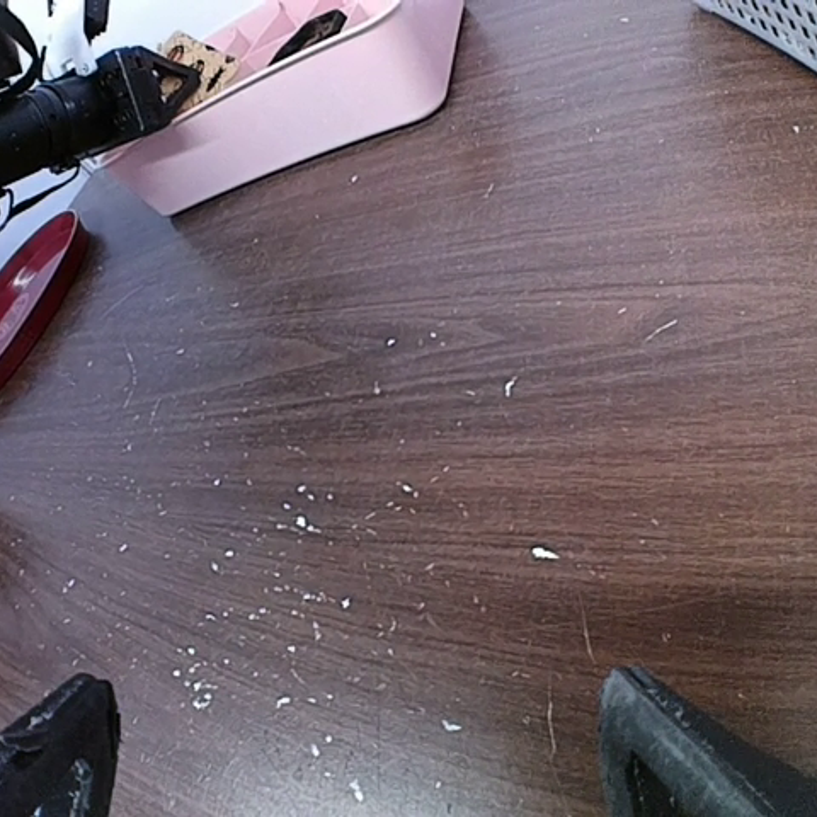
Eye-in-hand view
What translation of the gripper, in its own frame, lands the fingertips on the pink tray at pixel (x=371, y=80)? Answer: right 0.5in, up 5.7in, forward 12.3in
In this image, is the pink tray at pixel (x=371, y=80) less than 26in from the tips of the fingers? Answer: yes
